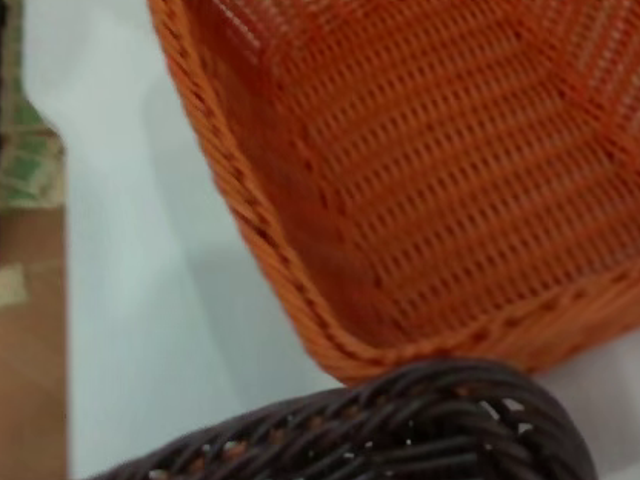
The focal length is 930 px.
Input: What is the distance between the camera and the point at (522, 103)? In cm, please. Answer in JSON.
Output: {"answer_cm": 44.4}
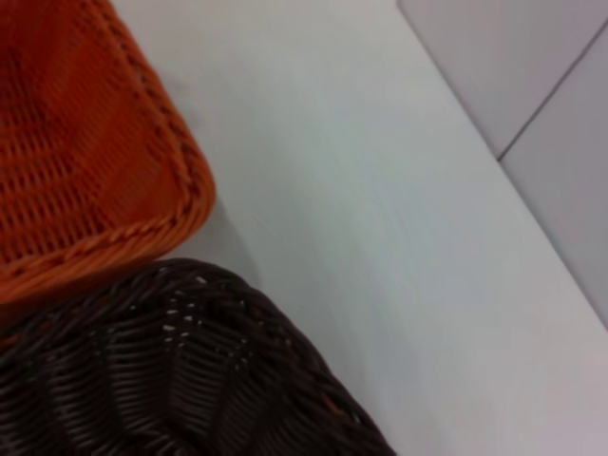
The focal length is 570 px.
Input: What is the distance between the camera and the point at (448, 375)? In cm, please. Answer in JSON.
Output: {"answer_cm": 33.7}
